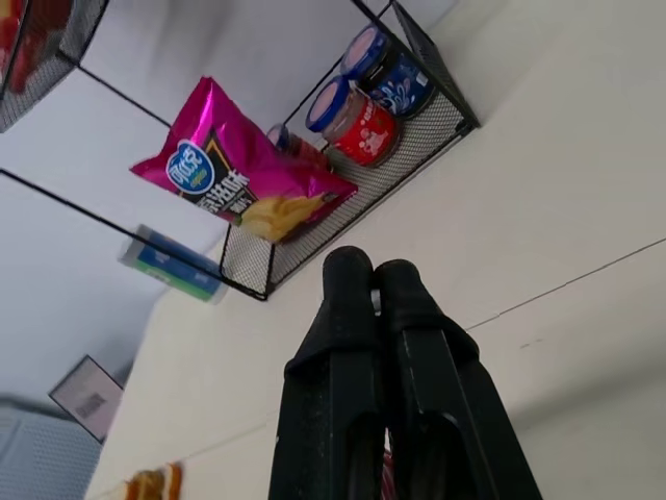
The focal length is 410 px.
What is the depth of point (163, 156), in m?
0.40
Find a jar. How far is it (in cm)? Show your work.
Location: (357, 125)
Edge pixels: (317, 95), (389, 152)
Apparent span = √((389 − 317)² + (152 − 95)²) = 92 px
True span ≈ 9.2 cm
Distance = focal length × true span ÷ apparent span = 410 × 9.2 ÷ 92 = 41.0 cm
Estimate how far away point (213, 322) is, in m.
0.60
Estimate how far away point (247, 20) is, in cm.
48.6
